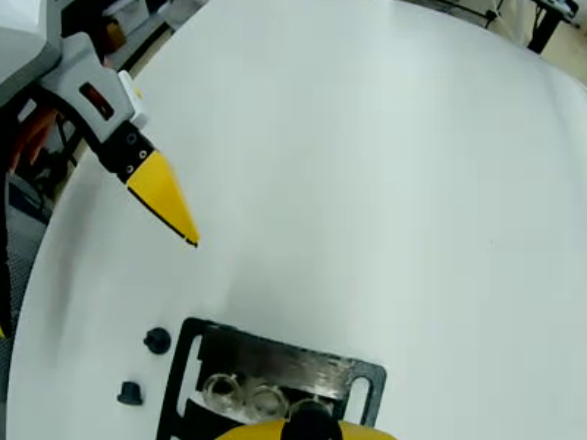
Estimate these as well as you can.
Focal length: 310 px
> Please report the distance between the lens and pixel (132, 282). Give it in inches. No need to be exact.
8 inches or so.
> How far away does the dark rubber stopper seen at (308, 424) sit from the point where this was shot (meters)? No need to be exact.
Maybe 0.10 meters.
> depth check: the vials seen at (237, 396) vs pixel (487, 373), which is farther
Pixel (487, 373), I'd say.
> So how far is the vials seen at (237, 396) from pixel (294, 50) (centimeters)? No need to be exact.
33 centimeters or so.
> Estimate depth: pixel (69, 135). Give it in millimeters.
Its depth is about 1161 millimeters.
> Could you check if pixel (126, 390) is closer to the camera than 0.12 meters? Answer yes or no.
no
